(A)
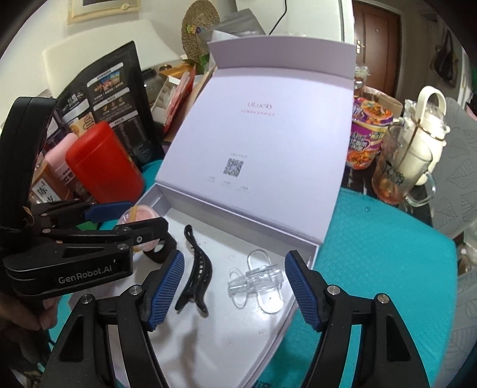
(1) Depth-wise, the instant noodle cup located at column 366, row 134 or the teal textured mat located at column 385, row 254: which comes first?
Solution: the teal textured mat
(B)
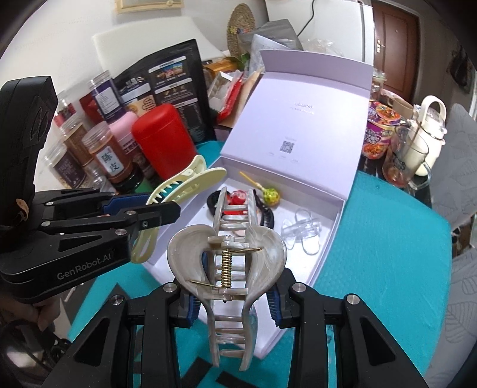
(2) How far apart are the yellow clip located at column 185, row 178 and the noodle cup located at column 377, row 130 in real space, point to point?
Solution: Roughly 14.5 inches.
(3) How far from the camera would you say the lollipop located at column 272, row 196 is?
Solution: Somewhere near 11.1 inches.
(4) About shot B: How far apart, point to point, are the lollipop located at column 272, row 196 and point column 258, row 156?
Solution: About 2.6 inches.
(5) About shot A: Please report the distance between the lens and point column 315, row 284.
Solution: It's roughly 3.1 inches from the lens.
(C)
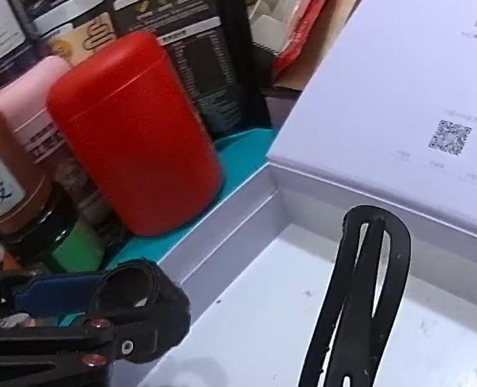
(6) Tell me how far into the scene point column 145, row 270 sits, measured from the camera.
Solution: About 7.1 inches.
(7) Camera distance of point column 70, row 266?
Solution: 13.3 inches, roughly.
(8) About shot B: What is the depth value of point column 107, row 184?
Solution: Depth: 10.9 inches.
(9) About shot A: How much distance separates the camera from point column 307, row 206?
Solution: Around 6.3 inches.
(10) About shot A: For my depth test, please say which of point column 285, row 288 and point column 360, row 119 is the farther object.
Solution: Point column 360, row 119 is farther.
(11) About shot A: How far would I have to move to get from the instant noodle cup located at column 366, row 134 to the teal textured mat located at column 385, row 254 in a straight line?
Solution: The distance is about 7.0 inches.
